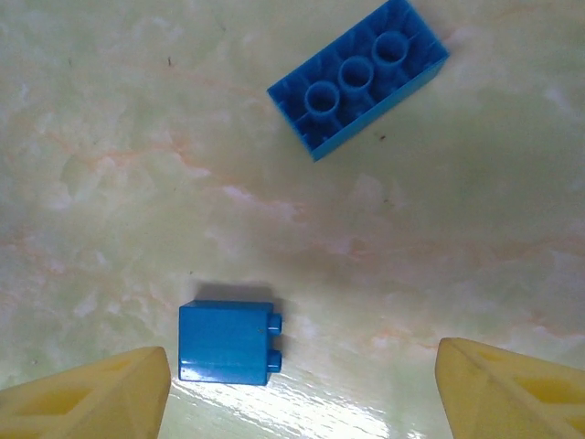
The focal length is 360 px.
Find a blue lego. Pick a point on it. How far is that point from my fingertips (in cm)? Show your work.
Where the fingertips would meet: pixel (301, 359), depth ≈ 9.3 cm
Blue lego: pixel (388, 55), depth ≈ 14.2 cm
Forward = object depth − fingertip depth = 14.2 − 9.3 = 4.9 cm
Right of the fingertips ≈ 3.6 cm
Down from the fingertips ≈ -10.3 cm
Distance = √(forward² + right² + down²) = √(4.9² + 3.6² + (-10.3)²) = 12.0 cm
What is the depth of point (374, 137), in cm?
15.8
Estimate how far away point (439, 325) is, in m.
0.153
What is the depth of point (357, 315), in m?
0.157
